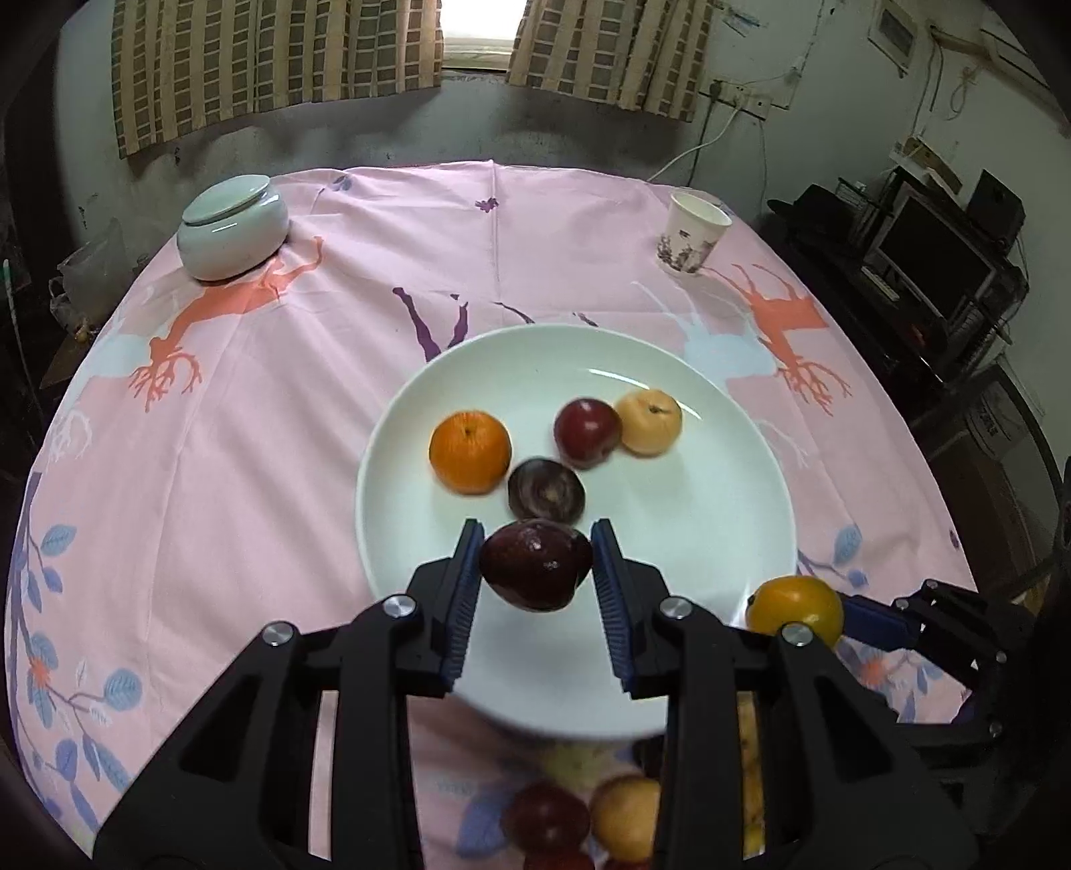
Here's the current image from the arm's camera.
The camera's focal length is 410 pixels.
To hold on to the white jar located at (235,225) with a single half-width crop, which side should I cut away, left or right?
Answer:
right
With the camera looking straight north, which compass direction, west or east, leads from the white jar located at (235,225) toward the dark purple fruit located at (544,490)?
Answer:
east
